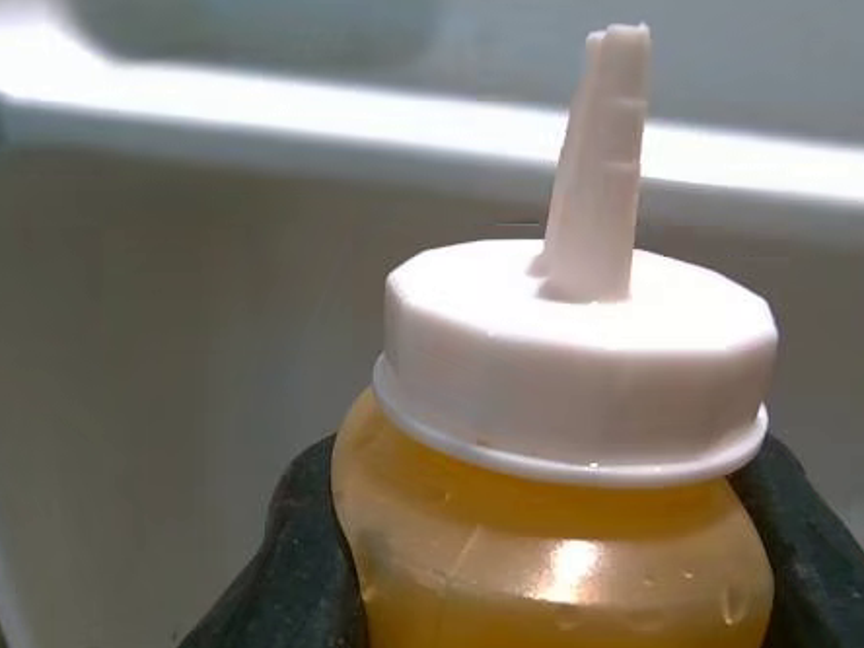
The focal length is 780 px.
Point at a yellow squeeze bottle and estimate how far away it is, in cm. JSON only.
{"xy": [561, 561], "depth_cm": 5.8}
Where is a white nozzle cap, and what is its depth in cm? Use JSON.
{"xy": [578, 357], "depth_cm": 5.6}
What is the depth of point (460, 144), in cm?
12.0
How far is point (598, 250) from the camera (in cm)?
6.1
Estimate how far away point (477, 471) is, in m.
0.061
